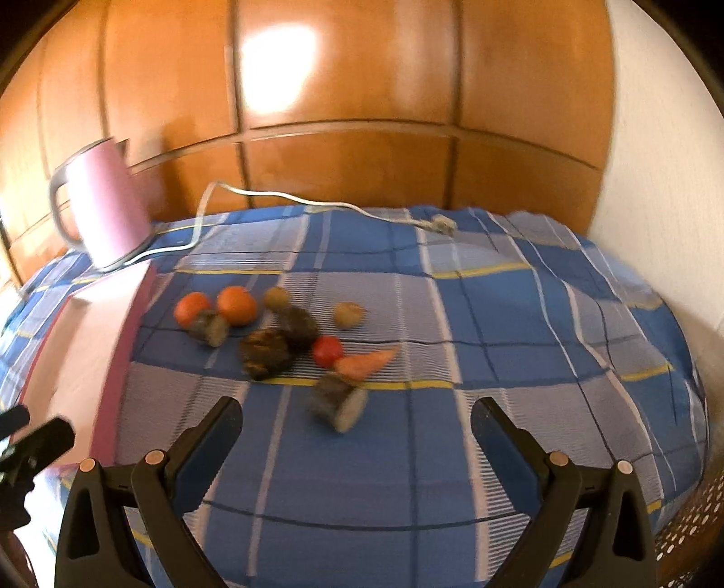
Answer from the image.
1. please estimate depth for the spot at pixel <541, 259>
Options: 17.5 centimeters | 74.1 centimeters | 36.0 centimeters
36.0 centimeters
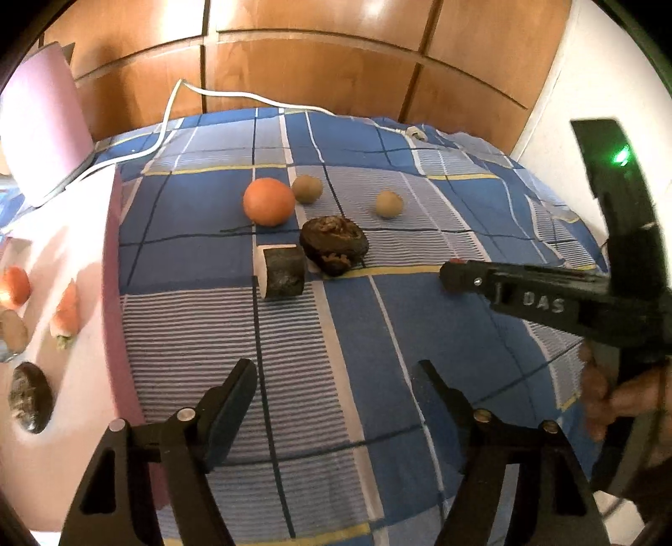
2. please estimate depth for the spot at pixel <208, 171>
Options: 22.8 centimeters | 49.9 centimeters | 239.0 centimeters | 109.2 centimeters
22.8 centimeters
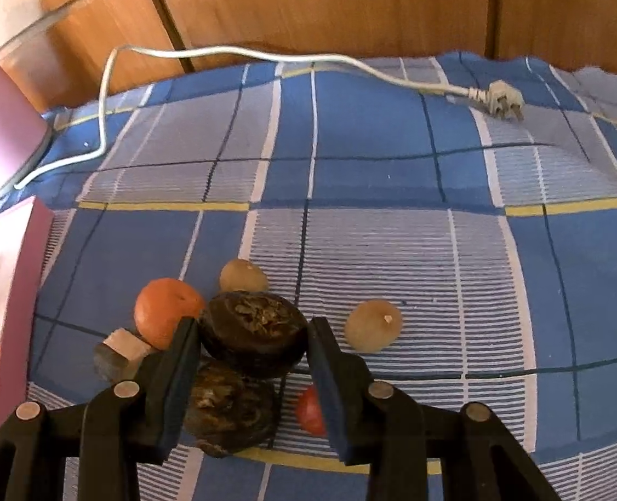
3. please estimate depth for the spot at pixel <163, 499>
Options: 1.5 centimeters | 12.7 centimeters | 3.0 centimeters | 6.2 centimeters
12.7 centimeters
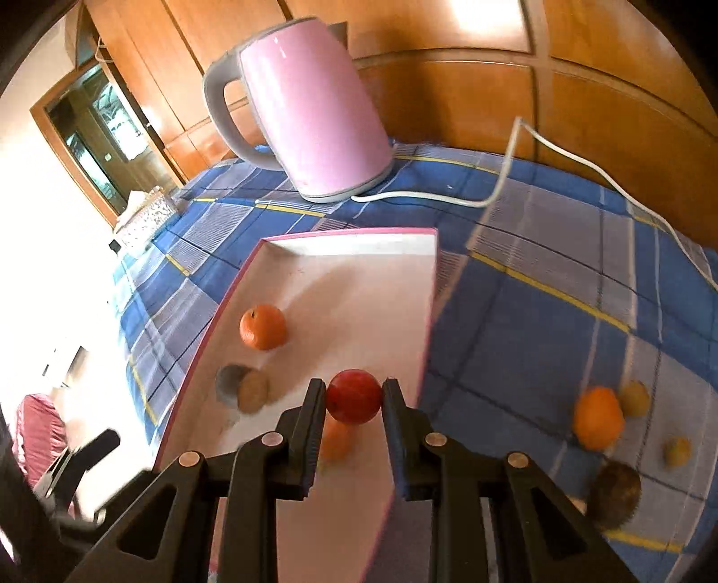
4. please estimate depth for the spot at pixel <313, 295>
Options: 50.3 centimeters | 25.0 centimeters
25.0 centimeters
